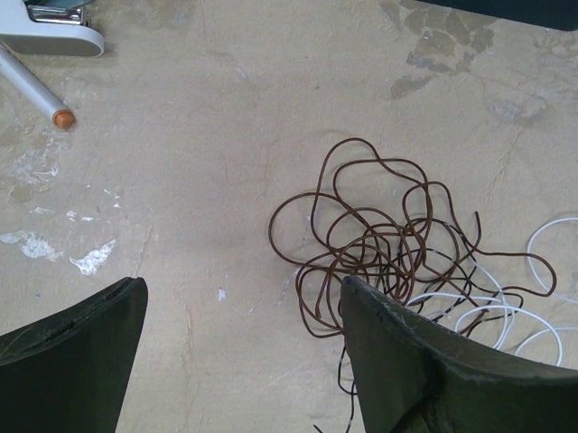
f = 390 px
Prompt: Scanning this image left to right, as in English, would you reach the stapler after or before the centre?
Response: Before.

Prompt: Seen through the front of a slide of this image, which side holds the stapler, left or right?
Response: Left.

